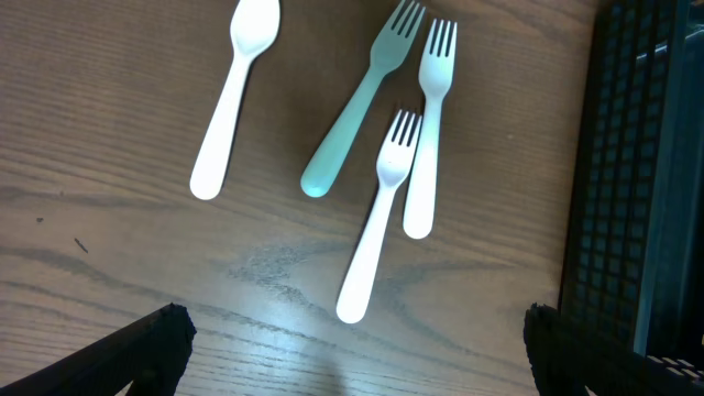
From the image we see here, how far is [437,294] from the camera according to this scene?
0.898ft

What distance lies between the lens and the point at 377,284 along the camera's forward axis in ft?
0.888

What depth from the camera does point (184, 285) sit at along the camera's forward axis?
261mm

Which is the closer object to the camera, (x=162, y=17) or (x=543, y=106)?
(x=162, y=17)

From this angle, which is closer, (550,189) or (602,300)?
(602,300)

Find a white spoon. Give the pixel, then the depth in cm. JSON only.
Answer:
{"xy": [234, 94], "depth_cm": 25.9}

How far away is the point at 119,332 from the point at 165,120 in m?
0.222

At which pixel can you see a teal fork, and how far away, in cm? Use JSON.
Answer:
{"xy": [358, 105], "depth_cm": 26.6}

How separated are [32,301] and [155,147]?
141mm

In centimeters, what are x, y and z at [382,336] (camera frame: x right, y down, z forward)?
(2.1, 10.4, 27.1)

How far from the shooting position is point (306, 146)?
0.873 feet

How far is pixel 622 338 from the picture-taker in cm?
20.9

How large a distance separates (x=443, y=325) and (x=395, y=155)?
135 millimetres

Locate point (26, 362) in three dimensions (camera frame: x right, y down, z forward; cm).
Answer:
(-23.5, 11.7, 25.4)

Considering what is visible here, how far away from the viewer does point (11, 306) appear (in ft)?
0.829

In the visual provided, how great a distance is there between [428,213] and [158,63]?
22.7cm

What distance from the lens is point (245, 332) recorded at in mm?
264

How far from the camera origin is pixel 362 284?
10.53 inches
